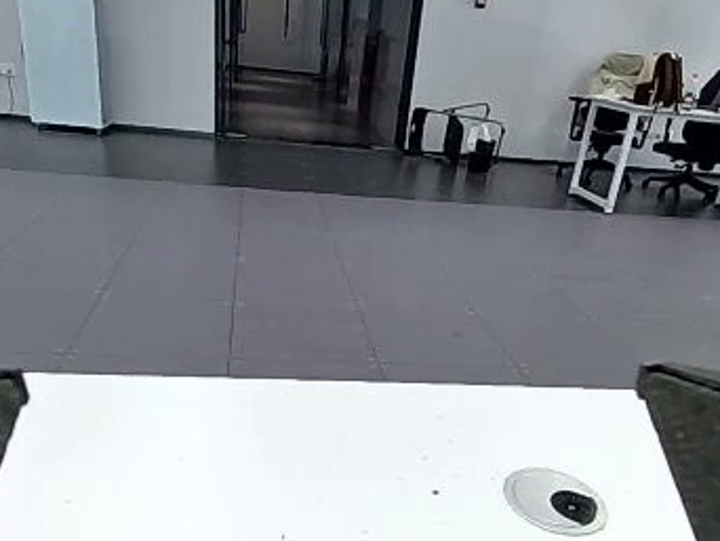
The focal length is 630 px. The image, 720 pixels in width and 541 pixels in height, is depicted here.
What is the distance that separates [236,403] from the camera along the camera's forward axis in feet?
1.49

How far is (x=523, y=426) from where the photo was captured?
1.508 ft

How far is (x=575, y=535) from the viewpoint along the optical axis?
0.35m

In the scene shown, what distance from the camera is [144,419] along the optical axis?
0.42 m

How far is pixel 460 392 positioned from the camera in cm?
50.2

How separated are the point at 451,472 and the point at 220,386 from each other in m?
0.19

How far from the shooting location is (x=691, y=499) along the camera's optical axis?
0.08 meters

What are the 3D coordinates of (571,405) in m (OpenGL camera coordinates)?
(0.171, -0.108, -0.499)

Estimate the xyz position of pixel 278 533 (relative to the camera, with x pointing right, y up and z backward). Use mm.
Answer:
(-45, -143, -332)

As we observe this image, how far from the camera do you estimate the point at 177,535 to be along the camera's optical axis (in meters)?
0.32

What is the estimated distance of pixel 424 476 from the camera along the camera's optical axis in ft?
1.29

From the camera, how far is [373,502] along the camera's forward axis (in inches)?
14.37

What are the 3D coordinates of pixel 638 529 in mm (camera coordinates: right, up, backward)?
(169, -156, -363)
